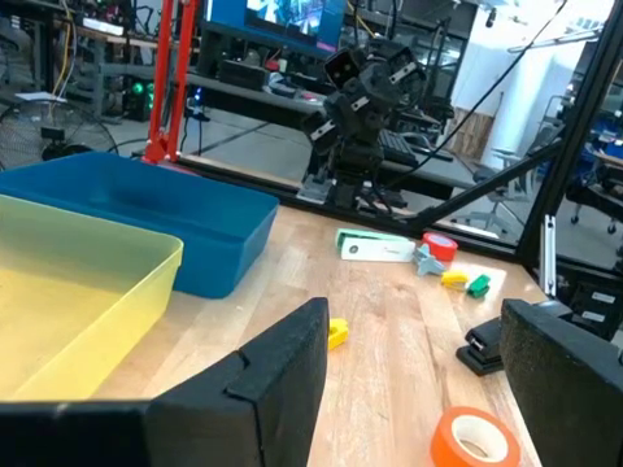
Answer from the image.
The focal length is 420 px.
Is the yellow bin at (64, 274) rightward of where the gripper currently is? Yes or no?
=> No.
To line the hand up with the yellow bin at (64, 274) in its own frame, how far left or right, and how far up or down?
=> Left: 298 mm, down: 109 mm.
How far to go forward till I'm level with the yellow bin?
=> 256 mm.
